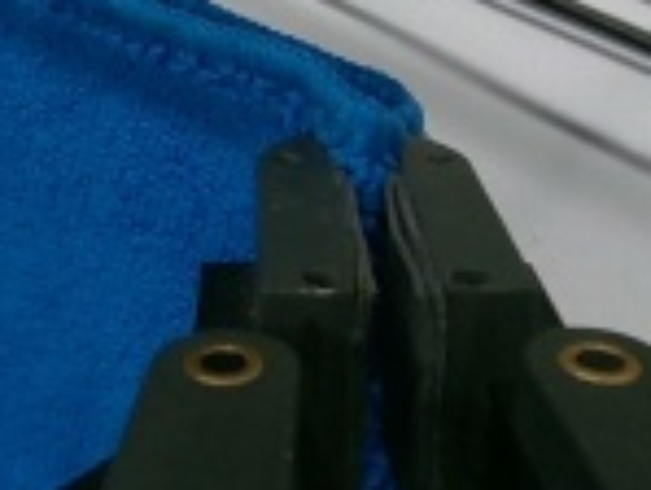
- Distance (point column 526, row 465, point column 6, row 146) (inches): 4.3
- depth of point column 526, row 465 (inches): 2.8
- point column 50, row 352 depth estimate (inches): 5.7
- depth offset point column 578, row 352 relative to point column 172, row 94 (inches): -2.1
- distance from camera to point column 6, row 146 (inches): 6.0
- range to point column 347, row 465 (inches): 3.0
